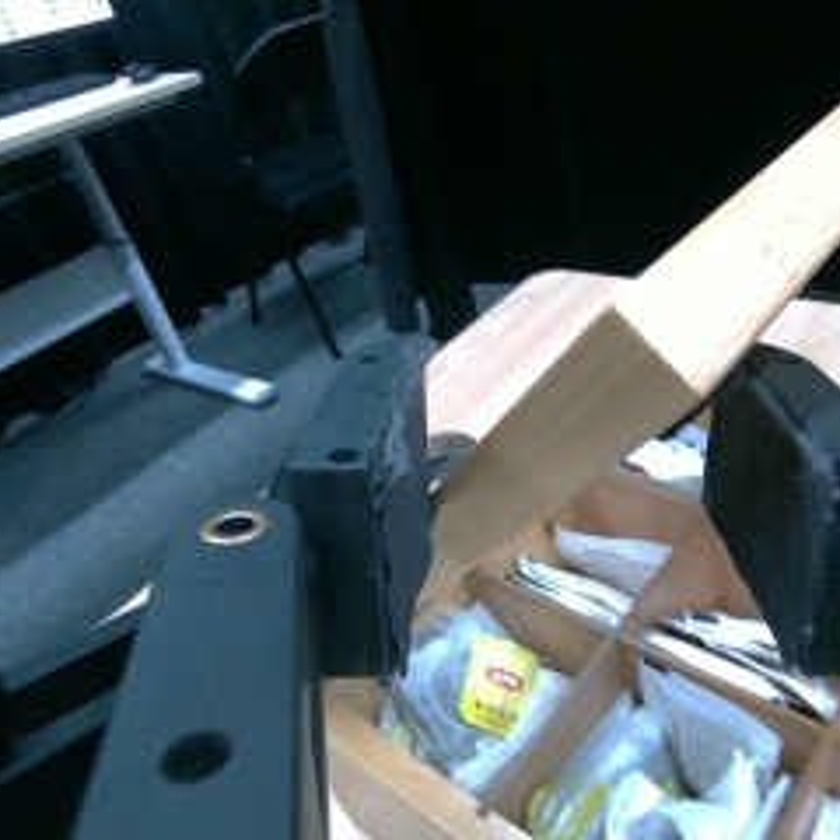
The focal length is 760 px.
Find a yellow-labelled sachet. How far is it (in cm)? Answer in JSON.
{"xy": [505, 666], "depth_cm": 27.1}
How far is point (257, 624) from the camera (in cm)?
6.1
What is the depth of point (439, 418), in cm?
51.0
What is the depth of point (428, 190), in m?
1.45
